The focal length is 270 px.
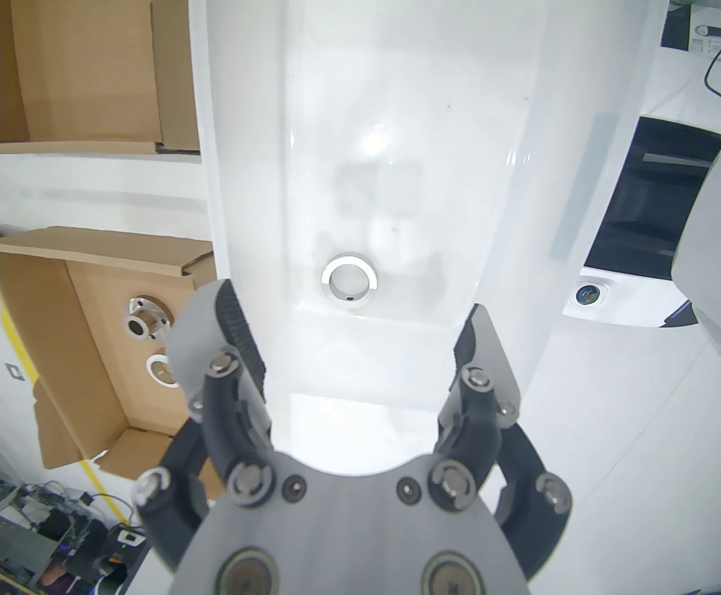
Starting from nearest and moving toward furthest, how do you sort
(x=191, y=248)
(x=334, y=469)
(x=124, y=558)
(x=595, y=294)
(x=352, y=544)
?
(x=352, y=544) < (x=191, y=248) < (x=334, y=469) < (x=595, y=294) < (x=124, y=558)

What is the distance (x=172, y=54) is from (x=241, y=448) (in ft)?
0.710

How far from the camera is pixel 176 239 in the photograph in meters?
0.247

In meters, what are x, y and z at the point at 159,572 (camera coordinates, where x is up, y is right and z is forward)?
(-0.588, -0.417, 0.522)

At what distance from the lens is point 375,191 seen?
8.52 inches

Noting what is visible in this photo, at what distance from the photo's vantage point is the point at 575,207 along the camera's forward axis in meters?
0.203

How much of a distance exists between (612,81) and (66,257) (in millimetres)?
425

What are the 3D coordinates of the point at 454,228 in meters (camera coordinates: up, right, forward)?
(0.060, 0.085, 0.221)

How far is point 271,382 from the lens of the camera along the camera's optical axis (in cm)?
32.1

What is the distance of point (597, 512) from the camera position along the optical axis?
55.39 inches

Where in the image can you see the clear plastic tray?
[394,141]

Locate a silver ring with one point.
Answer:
(348,280)

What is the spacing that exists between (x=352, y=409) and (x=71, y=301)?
35.5 centimetres

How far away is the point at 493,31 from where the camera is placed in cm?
16.3

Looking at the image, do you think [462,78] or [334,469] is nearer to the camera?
[462,78]

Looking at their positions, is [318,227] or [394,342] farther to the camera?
[394,342]

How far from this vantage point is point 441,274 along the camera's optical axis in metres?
0.239

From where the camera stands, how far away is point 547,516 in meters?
0.060

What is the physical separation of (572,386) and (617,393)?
8.17 inches
